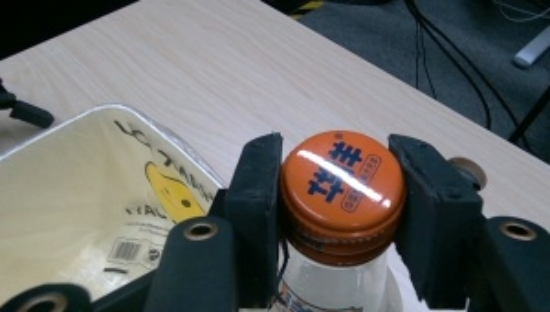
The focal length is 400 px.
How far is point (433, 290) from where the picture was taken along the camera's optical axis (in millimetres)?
78

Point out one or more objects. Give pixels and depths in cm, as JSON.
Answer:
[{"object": "orange metal cap", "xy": [340, 186], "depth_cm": 8.4}]

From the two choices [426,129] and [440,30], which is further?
[440,30]

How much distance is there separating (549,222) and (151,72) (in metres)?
0.508

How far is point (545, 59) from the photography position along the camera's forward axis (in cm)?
153.3

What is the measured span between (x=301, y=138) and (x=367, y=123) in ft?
0.282

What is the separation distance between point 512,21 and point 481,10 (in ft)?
0.470

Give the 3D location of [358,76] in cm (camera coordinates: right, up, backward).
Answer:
(11.5, 11.0, -54.0)

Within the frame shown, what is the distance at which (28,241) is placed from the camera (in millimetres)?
318

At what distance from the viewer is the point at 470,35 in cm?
162.1

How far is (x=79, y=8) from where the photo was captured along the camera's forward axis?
1.253m

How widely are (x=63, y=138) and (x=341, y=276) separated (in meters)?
0.268

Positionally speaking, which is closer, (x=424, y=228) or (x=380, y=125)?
(x=424, y=228)

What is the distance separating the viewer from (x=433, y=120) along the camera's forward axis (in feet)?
1.614

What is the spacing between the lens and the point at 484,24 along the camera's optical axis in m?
1.672

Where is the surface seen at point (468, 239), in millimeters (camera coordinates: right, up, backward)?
(36, -16, -73)

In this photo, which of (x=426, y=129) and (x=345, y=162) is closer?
(x=345, y=162)

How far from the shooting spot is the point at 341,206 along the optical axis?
8.1cm
